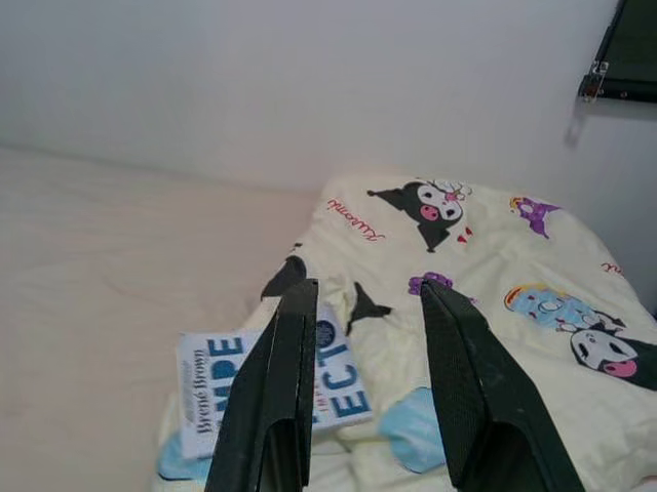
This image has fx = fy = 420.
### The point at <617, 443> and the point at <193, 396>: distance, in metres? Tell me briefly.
It comes to 0.459m.

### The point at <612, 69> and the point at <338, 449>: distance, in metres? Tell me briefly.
It comes to 0.927m.

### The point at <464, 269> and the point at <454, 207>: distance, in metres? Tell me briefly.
It comes to 0.195m.

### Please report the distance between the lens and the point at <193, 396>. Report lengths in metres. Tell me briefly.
0.442m, roughly.

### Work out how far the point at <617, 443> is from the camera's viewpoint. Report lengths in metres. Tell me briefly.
0.444m, roughly.

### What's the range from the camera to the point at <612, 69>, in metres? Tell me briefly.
0.864m.

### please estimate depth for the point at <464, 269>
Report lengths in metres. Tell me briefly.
It's 0.784m away.

